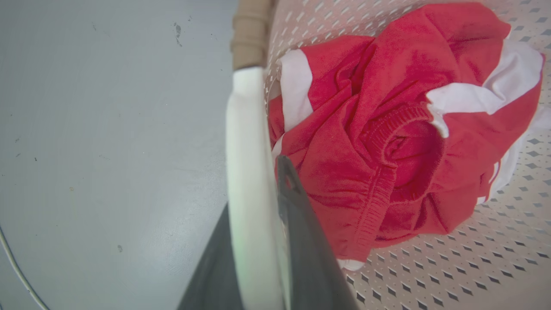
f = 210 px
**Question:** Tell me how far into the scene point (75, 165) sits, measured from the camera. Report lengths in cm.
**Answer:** Maybe 36.7 cm.

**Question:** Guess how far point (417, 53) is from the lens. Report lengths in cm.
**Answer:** Roughly 19.1 cm from the viewpoint.

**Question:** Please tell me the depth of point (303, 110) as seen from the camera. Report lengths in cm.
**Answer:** Somewhere near 20.5 cm.

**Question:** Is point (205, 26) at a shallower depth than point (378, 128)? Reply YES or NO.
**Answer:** NO

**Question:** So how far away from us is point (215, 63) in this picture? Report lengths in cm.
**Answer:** Looks like 37.1 cm.

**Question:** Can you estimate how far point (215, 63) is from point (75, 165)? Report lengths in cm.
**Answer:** Around 31.3 cm, point to point.

